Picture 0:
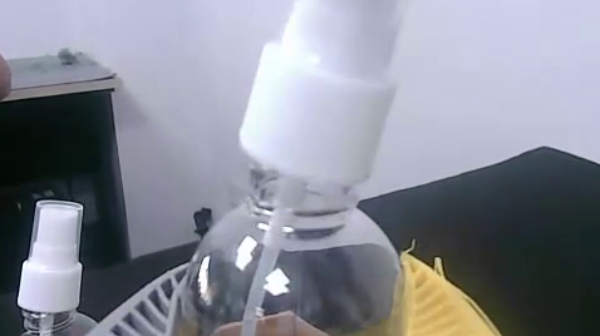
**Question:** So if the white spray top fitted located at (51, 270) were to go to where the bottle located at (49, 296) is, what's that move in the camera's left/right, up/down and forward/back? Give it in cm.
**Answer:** left: 0.2 centimetres, down: 1.1 centimetres, forward: 0.1 centimetres

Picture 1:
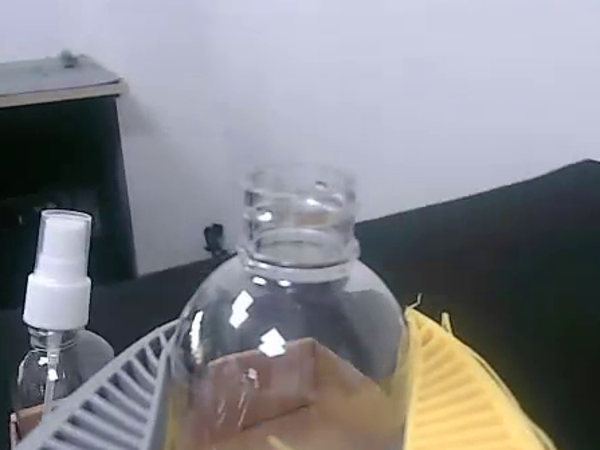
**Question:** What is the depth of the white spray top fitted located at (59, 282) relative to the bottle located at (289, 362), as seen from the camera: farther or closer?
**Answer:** farther

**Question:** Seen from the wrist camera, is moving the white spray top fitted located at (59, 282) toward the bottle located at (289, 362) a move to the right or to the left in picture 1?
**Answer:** right

